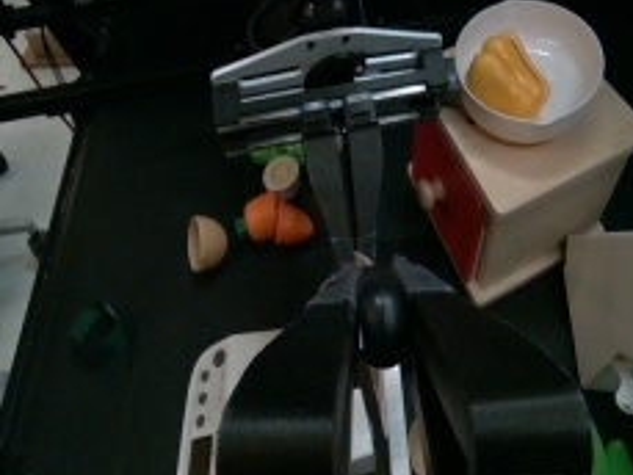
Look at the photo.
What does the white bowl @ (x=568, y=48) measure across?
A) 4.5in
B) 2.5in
A) 4.5in
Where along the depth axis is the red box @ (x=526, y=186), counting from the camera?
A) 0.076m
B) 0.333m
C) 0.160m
B) 0.333m
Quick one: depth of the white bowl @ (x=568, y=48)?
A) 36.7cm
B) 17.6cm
A) 36.7cm
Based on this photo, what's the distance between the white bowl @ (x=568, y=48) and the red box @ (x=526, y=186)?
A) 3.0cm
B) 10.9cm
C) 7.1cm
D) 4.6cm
B) 10.9cm
